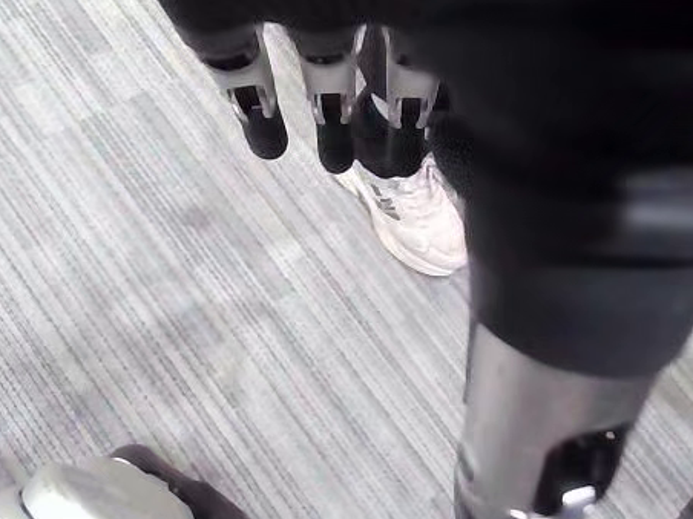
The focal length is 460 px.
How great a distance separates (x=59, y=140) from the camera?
647 millimetres

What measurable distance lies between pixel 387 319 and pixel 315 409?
150 mm

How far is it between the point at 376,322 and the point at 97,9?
0.598m

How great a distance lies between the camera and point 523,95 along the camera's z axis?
0.060 metres

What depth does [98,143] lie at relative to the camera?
0.653m

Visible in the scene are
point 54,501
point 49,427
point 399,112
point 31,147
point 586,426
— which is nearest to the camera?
point 586,426

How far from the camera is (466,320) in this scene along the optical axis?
2.114 ft

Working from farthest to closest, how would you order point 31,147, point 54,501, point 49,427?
point 31,147 > point 49,427 > point 54,501

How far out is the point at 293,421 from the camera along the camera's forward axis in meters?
0.571

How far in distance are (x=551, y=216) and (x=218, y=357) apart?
1.855 feet

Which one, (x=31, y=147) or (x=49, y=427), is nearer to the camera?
(x=49, y=427)

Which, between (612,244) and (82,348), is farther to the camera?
(82,348)

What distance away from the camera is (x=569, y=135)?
5.9 centimetres

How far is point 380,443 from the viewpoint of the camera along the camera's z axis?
1.885 feet

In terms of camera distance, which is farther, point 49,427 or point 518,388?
point 49,427

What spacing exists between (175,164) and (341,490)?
47.2cm

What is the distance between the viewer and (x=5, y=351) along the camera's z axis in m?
0.558

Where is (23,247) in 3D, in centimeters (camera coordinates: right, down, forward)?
(-38.0, -1.4, 59.7)

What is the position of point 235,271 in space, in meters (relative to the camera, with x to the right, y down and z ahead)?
(-0.142, 0.016, 0.623)

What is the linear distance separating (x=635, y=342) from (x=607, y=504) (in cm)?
66.7

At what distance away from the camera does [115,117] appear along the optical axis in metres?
0.668

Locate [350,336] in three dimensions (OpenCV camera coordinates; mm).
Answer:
(7, 101, 616)

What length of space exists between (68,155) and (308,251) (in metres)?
0.328
